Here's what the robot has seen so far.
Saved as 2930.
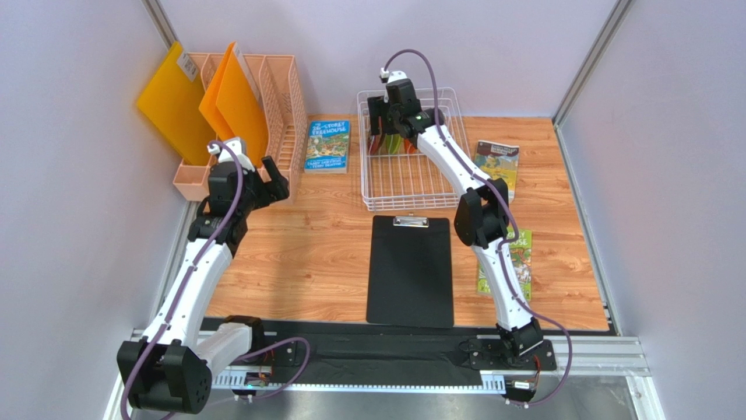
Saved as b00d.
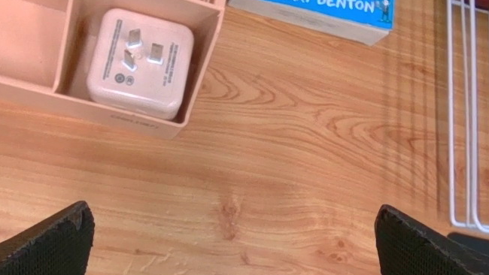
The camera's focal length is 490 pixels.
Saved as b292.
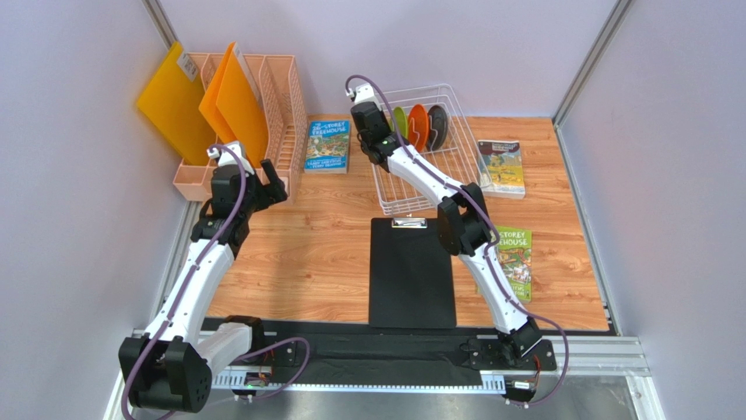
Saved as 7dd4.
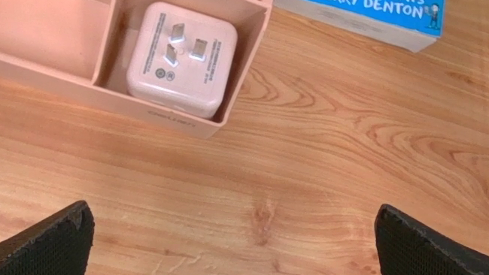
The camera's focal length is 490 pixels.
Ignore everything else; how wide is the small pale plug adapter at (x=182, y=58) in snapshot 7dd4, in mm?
Width-wise, the small pale plug adapter at (x=182, y=58) in snapshot 7dd4 comes in at 56 mm.

